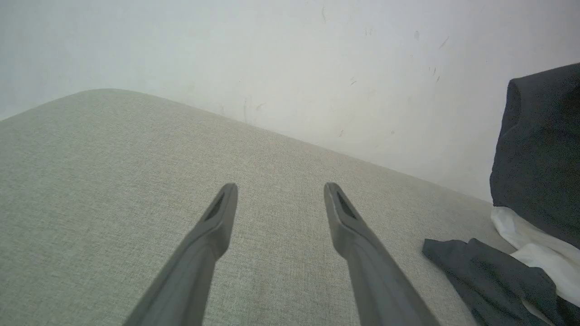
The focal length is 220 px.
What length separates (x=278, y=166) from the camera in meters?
0.328

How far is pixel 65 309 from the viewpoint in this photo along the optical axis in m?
0.139

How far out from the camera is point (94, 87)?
57.8cm

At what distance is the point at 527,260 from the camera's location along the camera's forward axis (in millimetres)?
274

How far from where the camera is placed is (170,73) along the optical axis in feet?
1.791

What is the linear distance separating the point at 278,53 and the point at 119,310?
0.501 metres

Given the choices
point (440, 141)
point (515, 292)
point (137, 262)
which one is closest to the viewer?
point (137, 262)

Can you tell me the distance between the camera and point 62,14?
1.578 ft

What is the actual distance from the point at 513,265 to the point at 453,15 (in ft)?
1.537

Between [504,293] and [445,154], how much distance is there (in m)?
0.478

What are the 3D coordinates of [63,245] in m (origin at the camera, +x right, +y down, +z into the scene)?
(-0.178, 0.069, 0.167)

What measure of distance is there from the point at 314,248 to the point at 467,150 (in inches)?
24.17

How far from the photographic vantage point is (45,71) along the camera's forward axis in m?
0.561

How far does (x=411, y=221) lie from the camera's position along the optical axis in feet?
1.014

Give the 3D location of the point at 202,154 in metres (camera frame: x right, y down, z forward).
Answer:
(-0.116, -0.004, 0.302)

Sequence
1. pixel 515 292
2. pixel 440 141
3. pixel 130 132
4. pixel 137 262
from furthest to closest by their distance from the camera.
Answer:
1. pixel 440 141
2. pixel 130 132
3. pixel 515 292
4. pixel 137 262

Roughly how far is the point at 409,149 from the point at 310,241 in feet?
1.664

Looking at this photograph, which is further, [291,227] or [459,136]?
[459,136]

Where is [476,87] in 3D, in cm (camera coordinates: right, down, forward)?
(44.5, -16.7, 51.0)

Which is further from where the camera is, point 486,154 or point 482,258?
point 486,154

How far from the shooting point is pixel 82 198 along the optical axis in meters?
0.201

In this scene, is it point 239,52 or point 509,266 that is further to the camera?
point 239,52

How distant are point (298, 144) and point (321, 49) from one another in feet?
0.766
